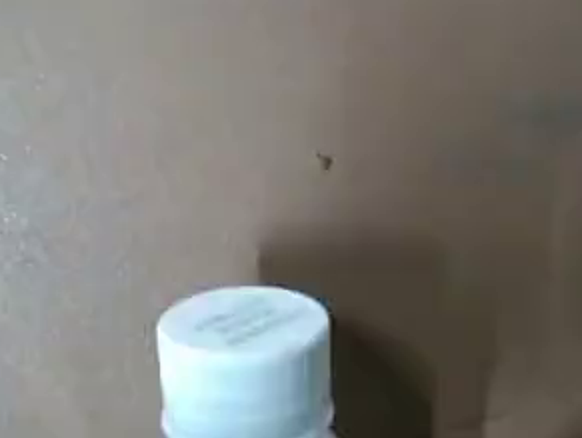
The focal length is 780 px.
Looking through the camera, pixel <435, 227> is about 0.144 metres away.
The distance from the camera to pixel <473, 47> comes out to 0.134 metres.
Of pixel <167, 409> and pixel <123, 263>, the one with the larger depth is pixel <123, 263>.
The depth at pixel <133, 325> is 0.158 metres.
Going straight from pixel <435, 227> to pixel <133, 325> covers 0.064 metres.
